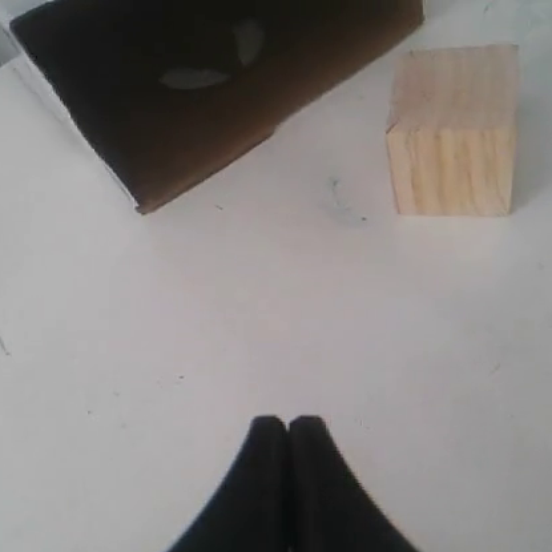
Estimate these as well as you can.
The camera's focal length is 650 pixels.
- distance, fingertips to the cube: 0.255 m.
